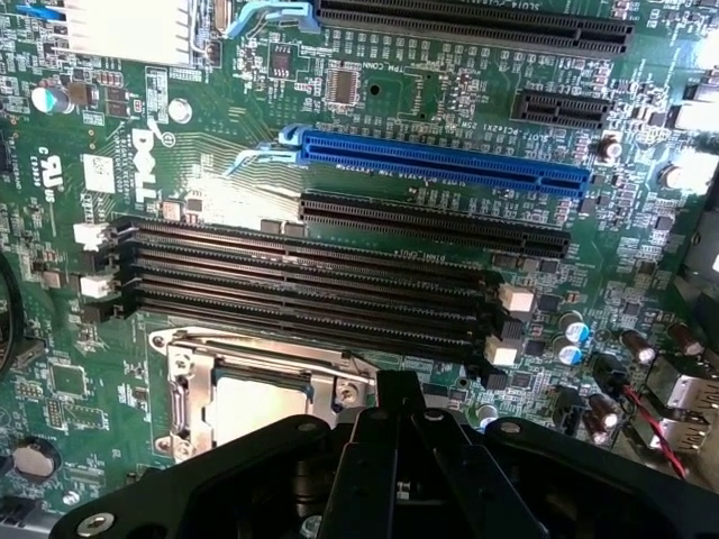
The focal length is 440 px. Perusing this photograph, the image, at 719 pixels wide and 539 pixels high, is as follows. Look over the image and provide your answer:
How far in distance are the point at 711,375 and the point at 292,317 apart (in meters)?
0.148

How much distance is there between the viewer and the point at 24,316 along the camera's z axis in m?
0.174

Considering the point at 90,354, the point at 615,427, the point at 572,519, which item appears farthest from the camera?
the point at 90,354

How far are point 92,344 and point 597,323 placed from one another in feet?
0.670

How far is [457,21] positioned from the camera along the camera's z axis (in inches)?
4.88

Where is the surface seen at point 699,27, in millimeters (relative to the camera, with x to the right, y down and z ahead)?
(98, -71, 126)

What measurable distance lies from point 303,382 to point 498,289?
8.5cm

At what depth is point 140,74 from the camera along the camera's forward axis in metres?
0.148

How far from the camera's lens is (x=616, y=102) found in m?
0.135

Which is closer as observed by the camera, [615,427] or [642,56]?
[642,56]

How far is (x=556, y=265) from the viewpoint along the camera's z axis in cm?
15.3

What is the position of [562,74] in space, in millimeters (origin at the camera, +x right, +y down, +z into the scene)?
(62, -61, 134)

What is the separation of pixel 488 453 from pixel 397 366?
85mm

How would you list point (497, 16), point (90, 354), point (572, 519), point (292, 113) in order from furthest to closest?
1. point (90, 354)
2. point (292, 113)
3. point (497, 16)
4. point (572, 519)

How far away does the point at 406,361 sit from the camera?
6.84 inches

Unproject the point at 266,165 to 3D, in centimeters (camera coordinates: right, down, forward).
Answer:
(-3.2, -3.8, 15.3)

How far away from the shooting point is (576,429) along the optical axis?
0.169 meters

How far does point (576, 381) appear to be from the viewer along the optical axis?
0.169 m

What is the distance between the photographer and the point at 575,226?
149 mm

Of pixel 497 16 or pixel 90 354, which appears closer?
pixel 497 16

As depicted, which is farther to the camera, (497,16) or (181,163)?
(181,163)

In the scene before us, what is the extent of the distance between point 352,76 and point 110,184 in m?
0.097
